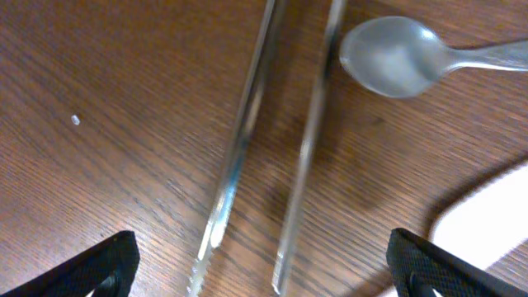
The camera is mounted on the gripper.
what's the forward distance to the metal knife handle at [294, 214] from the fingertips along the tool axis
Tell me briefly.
It's 25 mm.
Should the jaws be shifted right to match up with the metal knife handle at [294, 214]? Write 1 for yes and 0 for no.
1
